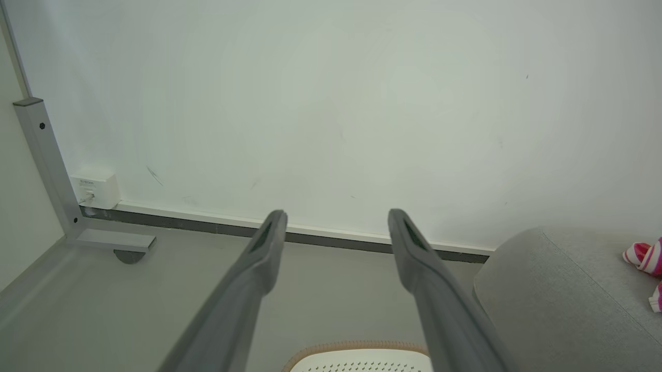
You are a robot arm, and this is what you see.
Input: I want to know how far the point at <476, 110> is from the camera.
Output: About 0.616 m from the camera.
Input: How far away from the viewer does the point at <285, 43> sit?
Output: The point at <285, 43> sits about 0.523 m away.
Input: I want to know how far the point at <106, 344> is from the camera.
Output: About 0.464 m from the camera.
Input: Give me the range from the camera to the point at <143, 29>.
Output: 0.492 m from the camera.
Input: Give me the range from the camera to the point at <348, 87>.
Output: That's 0.576 m.
